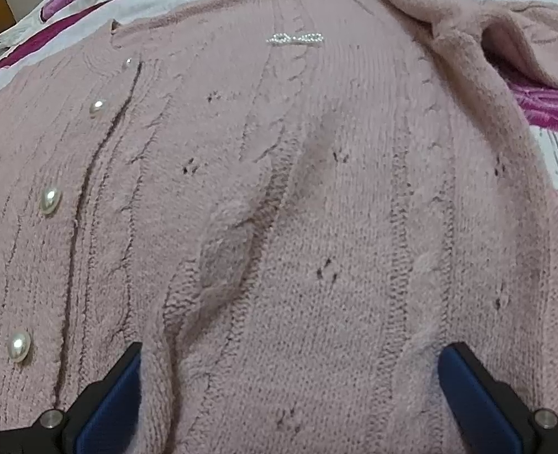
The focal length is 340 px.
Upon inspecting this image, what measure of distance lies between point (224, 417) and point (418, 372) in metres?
0.055

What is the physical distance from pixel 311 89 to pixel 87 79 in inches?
7.30

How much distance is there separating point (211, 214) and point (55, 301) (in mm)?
70

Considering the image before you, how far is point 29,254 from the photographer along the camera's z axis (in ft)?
0.388

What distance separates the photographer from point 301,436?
0.077 m

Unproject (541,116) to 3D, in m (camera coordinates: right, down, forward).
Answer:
(0.133, -0.060, 0.129)

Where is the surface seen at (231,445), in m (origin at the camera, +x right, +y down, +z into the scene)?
(-0.014, 0.059, 0.077)

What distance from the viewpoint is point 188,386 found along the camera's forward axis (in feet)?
0.291

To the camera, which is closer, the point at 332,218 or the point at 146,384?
the point at 146,384

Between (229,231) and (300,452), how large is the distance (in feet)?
0.225

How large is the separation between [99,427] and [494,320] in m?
0.114

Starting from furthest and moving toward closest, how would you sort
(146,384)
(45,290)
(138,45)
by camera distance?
(138,45)
(45,290)
(146,384)

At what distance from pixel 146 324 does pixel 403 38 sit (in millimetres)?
202

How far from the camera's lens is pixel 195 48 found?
0.202 metres

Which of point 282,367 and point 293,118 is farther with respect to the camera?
point 293,118

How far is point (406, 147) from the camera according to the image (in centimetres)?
12.4

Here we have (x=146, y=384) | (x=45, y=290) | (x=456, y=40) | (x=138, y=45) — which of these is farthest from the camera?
(x=138, y=45)

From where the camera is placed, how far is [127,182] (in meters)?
0.130

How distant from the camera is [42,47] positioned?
0.351 m

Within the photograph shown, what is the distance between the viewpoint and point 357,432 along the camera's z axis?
75mm

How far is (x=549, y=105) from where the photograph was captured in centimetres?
13.1

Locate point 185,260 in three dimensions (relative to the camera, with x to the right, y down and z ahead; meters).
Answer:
(-0.030, 0.011, 0.107)
